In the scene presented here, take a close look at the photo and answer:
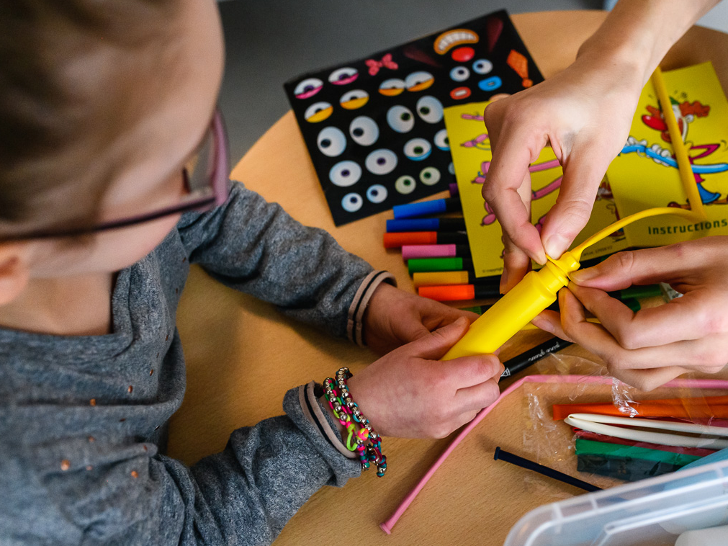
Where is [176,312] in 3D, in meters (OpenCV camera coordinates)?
(-0.21, 0.04, 0.63)

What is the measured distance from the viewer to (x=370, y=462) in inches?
19.2

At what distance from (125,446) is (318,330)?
22cm

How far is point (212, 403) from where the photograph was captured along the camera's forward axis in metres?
0.56

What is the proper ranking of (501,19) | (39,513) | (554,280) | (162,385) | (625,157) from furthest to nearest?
(501,19), (625,157), (162,385), (554,280), (39,513)

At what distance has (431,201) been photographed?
65 centimetres

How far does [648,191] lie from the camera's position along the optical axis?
23.9 inches

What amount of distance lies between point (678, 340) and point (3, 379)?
49cm

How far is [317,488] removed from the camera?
483 millimetres

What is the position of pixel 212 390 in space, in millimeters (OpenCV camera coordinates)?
(-153, 119, 571)

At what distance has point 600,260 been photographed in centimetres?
58

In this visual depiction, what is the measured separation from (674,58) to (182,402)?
2.42 feet

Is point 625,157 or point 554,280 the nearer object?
point 554,280

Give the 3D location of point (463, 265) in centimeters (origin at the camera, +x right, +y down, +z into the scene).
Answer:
(11, -1, 60)

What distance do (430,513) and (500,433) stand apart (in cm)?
10

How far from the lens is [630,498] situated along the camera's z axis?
0.35m

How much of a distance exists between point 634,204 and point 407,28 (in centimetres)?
119

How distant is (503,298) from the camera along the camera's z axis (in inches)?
18.2

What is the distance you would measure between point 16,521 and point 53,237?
0.19 metres

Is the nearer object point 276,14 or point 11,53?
point 11,53

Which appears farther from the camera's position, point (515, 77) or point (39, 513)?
point (515, 77)

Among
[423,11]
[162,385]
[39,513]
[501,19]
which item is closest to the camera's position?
[39,513]

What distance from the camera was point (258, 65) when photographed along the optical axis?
5.22 feet
